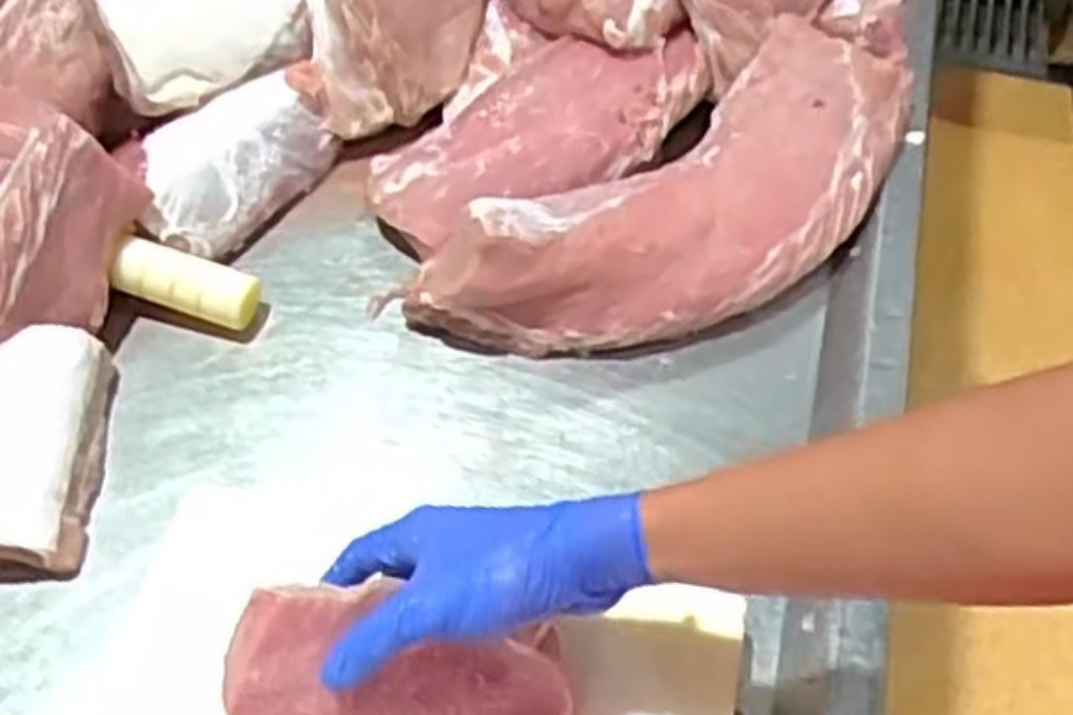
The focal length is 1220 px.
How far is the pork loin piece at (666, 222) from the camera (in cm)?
78.2
